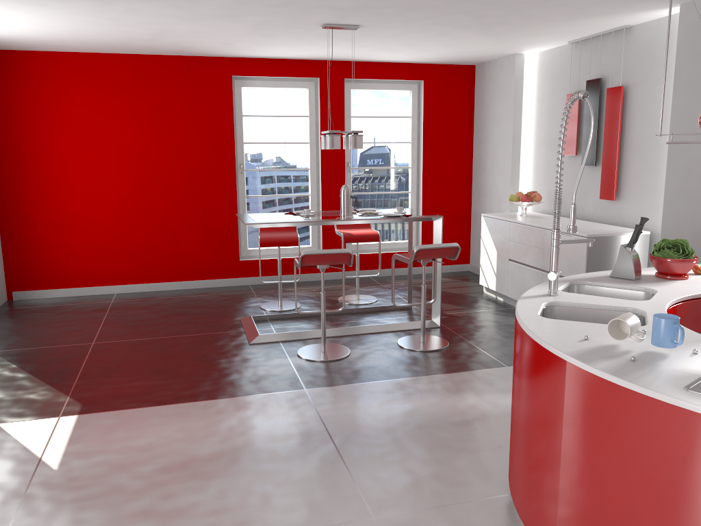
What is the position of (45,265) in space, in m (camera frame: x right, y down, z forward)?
(-3.32, 0.03, 6.62)

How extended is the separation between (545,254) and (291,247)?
3.15 metres

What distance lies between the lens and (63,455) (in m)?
3.17

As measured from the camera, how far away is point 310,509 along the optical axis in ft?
8.78

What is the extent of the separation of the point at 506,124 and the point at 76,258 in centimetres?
504

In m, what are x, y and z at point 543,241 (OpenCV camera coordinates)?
(1.75, -0.20, 5.49)

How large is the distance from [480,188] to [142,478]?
5.71 meters

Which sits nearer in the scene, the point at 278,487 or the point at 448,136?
the point at 278,487

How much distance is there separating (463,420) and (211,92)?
15.8 feet

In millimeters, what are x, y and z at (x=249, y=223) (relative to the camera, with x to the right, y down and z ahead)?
(-801, -312, 4819)

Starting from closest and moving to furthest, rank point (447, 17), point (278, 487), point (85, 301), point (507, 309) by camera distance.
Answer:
point (278, 487) < point (447, 17) < point (507, 309) < point (85, 301)

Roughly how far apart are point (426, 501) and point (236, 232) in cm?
490

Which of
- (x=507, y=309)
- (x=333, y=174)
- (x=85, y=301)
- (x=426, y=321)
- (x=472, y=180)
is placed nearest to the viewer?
(x=426, y=321)

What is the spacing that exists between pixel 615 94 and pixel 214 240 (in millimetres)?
4445

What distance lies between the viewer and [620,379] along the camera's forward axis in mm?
1807

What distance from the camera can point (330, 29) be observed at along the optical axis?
5296 millimetres

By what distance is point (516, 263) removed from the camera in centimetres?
597

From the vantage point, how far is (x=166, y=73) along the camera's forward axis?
6613 millimetres

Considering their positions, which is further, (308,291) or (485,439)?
(308,291)

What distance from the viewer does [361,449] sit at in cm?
321

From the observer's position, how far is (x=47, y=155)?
6.44m

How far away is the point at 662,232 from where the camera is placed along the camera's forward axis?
15.6 feet

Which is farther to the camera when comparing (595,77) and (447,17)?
(595,77)
